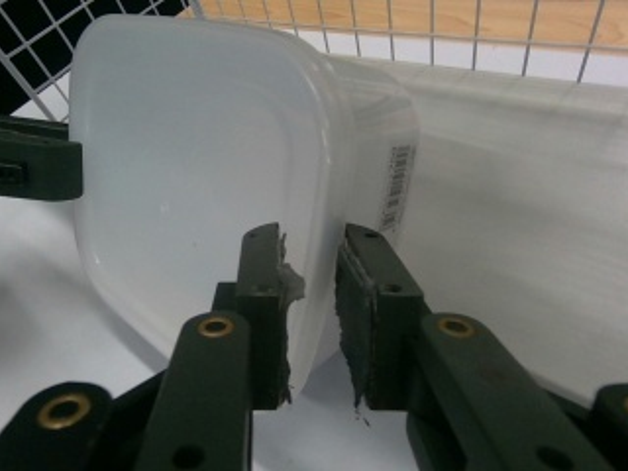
The distance between the lens and the spot at pixel (114, 144) is 156 millimetres.
The distance between the lens and the spot at pixel (623, 371) is 139 millimetres.
The distance between the lens and the spot at pixel (621, 110) is 205 millimetres.
The distance between the lens and the spot at pixel (291, 150) is 95 millimetres.
The distance between the lens and the spot at pixel (91, 303) is 226 millimetres.
The distance between the lens and the spot at pixel (287, 415) is 167 millimetres.
From the lens, the spot at pixel (538, 63) is about 260 millimetres away.
